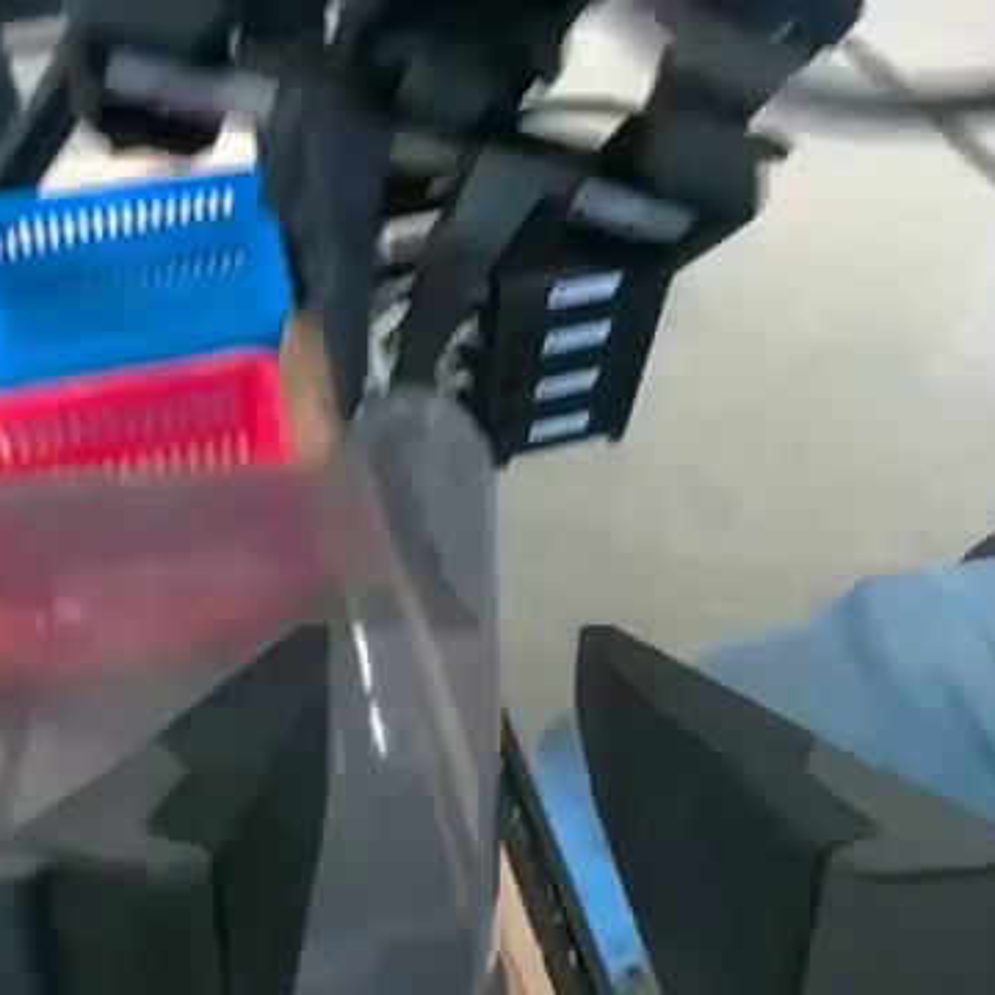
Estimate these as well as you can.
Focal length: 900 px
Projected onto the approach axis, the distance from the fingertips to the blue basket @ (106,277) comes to 36.3 centimeters.
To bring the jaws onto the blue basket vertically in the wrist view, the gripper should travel 1.1 centimeters up.
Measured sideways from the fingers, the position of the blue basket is 14.6 centimeters to the left.
